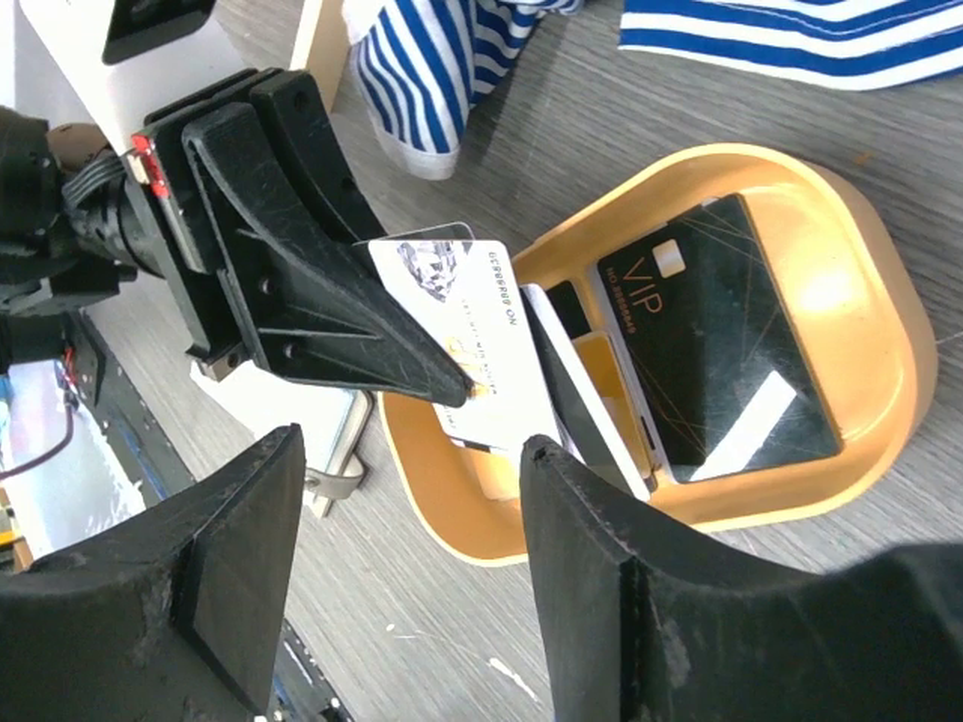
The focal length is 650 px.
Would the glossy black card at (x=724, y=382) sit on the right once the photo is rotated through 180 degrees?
no
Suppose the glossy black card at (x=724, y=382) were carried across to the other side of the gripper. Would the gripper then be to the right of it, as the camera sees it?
yes
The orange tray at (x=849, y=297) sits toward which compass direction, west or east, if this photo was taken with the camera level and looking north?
east
